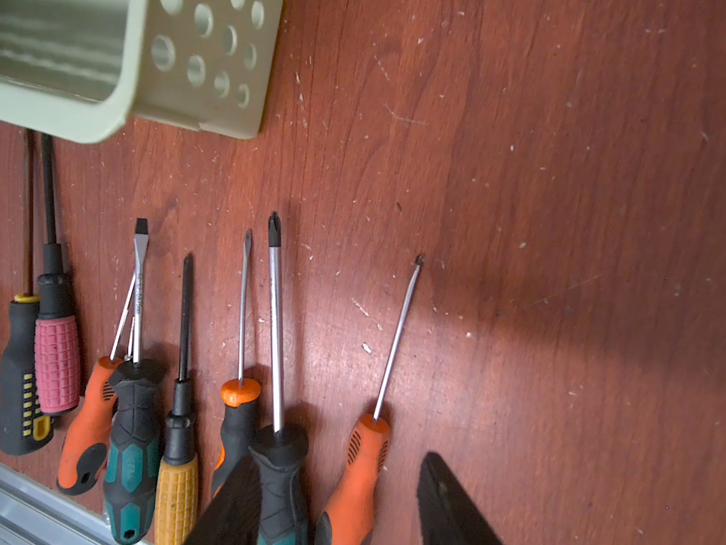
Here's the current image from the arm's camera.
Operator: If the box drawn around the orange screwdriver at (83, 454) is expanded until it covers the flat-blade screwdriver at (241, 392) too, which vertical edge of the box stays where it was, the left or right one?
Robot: left
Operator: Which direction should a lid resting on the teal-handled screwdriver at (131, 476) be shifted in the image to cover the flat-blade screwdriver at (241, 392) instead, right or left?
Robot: right
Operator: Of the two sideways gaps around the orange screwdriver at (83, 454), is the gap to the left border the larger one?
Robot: no
